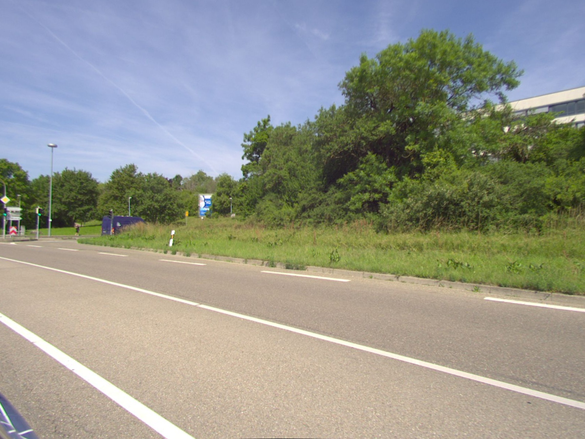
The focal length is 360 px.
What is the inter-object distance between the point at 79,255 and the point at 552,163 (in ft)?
81.2

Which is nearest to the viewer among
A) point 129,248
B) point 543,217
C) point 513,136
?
point 543,217

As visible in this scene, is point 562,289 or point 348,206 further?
point 348,206

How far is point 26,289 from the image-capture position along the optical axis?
842 centimetres

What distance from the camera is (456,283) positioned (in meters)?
7.90

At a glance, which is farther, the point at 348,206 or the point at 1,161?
the point at 1,161

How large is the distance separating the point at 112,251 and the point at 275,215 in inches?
433

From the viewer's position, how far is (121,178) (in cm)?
7002

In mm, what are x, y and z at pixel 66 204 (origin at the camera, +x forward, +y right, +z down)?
(76368, -47902, -3035)

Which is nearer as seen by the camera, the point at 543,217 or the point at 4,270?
the point at 4,270

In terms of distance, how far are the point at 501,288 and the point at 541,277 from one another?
70 cm

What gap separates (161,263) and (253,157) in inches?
1230

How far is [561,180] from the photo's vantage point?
1392 centimetres

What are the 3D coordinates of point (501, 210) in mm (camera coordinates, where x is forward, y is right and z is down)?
(15072, 8529, -347)

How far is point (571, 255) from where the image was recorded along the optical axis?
9.15 meters

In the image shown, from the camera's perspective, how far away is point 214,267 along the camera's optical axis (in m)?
12.5

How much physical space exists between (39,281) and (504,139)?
21.4m

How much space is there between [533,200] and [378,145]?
11551 millimetres

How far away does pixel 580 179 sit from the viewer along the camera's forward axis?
45.3 ft

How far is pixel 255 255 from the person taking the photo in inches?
564

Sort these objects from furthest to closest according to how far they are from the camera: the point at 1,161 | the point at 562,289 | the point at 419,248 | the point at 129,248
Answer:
the point at 1,161, the point at 129,248, the point at 419,248, the point at 562,289

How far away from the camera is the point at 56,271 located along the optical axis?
1162cm

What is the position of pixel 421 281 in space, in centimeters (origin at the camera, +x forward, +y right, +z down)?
(841, 295, 138)
